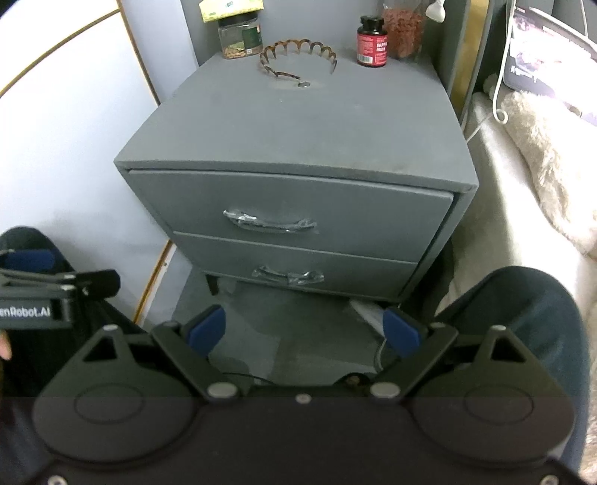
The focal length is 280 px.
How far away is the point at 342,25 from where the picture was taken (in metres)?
0.453

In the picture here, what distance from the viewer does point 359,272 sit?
49.0 cm

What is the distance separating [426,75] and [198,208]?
454 millimetres

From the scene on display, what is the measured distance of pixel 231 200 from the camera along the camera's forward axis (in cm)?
36.7

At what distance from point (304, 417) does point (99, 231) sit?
61.1 centimetres

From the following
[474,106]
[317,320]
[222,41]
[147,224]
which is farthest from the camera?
[317,320]

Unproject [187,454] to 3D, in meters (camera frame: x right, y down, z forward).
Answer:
(-0.021, 0.036, 0.037)

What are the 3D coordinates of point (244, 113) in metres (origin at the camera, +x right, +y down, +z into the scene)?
(-0.082, -0.194, 0.343)

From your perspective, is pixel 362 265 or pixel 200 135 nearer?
pixel 200 135

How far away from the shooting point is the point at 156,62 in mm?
489

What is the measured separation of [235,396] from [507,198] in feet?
1.188

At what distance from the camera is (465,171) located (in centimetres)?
26.1

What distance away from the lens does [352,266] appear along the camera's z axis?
0.470 metres

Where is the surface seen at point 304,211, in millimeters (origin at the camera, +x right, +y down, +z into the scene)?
(1, -55, 358)

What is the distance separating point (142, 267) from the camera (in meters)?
0.623

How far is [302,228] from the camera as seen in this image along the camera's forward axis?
38.7cm

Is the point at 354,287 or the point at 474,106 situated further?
the point at 354,287

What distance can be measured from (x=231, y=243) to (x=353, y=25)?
0.535 m

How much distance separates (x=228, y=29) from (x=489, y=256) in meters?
0.630

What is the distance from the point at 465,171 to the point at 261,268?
16.53 inches

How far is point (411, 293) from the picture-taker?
538 mm

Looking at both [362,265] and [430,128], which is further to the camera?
[362,265]

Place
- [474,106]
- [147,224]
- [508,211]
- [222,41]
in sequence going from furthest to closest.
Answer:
[147,224]
[222,41]
[474,106]
[508,211]
